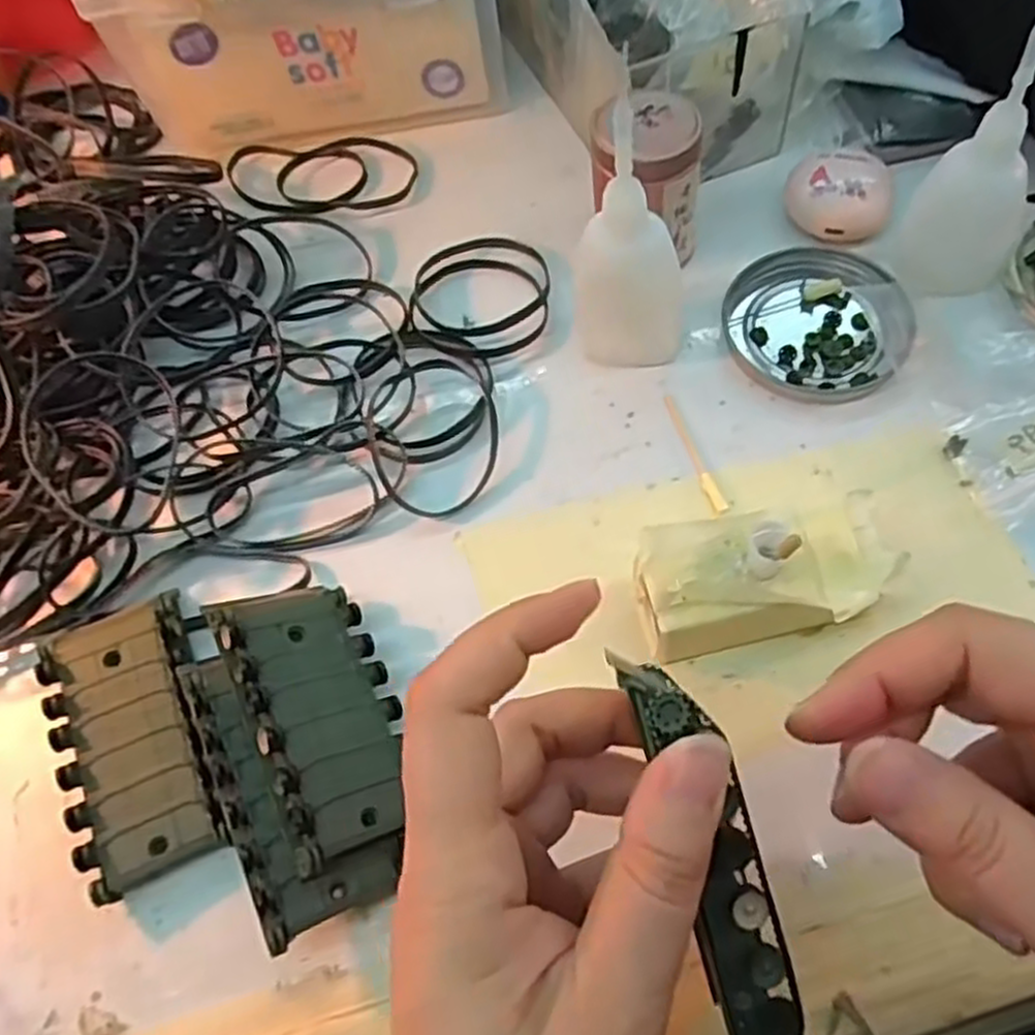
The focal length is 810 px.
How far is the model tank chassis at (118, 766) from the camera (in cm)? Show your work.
Edges: (105, 617), (156, 877)
Real size ≈ 8.8 cm
Size in the image = √((156 - 105)² + (877 - 617)²) = 265 px
Depth = focal length · real size / size in the image = 810 · 8.8 / 265 = 26.9 cm
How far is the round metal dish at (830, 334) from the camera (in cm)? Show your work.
Edges: (721, 325), (915, 325)
Real size ≈ 8.4 cm
Size in the image = 915 - 721 = 194 px
Depth = focal length · real size / size in the image = 810 · 8.4 / 194 = 35.1 cm
